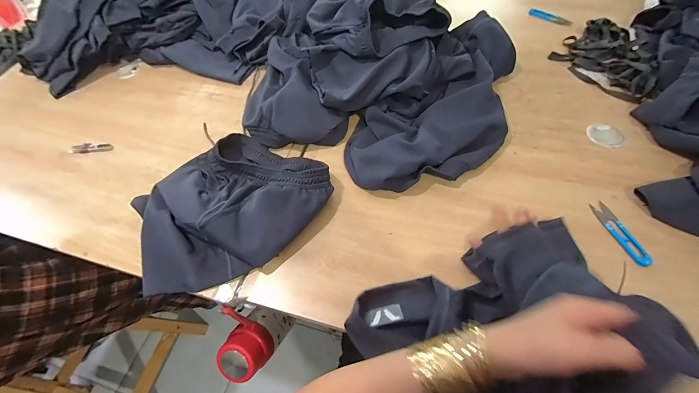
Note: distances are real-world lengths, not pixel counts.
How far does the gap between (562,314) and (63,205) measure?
2.802 feet

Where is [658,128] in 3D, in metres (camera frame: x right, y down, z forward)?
(0.608, -0.135, 0.593)

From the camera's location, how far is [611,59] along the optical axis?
718 millimetres

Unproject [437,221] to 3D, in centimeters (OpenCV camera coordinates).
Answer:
(15.8, 4.4, 54.0)

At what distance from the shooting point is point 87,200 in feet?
2.03

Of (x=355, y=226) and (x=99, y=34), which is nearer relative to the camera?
(x=355, y=226)

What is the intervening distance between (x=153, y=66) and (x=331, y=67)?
0.53 m

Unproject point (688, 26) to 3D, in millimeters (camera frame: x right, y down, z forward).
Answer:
(778, -390, 691)

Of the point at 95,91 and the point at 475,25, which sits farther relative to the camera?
the point at 95,91

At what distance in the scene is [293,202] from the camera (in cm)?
52.7

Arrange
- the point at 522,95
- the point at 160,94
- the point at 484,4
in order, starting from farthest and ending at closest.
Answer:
1. the point at 484,4
2. the point at 160,94
3. the point at 522,95

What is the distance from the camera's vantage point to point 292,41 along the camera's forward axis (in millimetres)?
729

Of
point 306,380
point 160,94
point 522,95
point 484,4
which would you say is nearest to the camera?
point 522,95

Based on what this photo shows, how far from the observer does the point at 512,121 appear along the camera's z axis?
2.154 ft

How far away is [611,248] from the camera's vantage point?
1.610 ft

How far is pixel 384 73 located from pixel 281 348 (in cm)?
101.2

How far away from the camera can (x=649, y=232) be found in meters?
0.50

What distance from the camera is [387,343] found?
40.2 cm

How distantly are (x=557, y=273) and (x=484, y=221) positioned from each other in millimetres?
145

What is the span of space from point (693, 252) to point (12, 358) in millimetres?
1196

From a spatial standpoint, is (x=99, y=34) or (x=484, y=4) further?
(x=484, y=4)

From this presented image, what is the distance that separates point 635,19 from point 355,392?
112.0cm

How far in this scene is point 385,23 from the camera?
28.55 inches
